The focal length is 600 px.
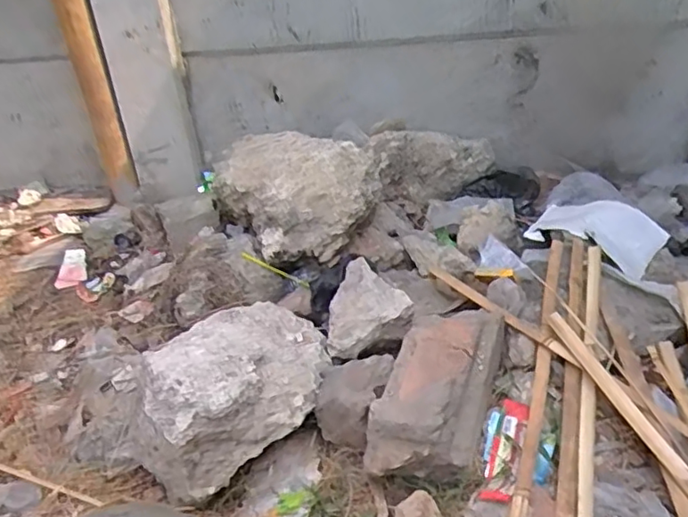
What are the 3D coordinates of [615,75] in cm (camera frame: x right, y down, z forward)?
(66.7, -45.0, 148.7)

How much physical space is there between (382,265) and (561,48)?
2.324ft

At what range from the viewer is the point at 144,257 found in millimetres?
1475

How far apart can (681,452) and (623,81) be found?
0.932m

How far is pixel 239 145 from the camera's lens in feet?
4.762

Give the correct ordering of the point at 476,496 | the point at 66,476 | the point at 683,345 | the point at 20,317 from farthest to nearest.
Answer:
the point at 20,317 > the point at 683,345 > the point at 66,476 > the point at 476,496

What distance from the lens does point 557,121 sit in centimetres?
157.2

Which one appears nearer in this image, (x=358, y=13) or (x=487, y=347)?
(x=487, y=347)

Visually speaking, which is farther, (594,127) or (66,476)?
(594,127)

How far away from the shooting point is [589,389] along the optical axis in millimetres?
1007

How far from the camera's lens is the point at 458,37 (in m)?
1.481

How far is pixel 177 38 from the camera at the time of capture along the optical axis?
145.0 centimetres

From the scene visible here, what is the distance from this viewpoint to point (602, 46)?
1.463 metres

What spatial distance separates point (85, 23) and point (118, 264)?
1.814 feet

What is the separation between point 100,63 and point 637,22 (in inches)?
49.94

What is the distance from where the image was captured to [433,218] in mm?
1489

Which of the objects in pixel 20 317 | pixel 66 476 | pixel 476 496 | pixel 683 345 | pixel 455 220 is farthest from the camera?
pixel 455 220

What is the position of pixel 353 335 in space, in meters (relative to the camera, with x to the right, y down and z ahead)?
(0.017, 0.137, 1.078)

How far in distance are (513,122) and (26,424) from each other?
1.314 metres

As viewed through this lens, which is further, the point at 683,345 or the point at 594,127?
the point at 594,127

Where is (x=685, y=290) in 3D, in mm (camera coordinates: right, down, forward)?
(666, 62, 1178)

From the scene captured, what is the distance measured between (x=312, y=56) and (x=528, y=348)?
34.13 inches

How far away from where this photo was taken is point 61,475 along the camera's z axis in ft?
3.283
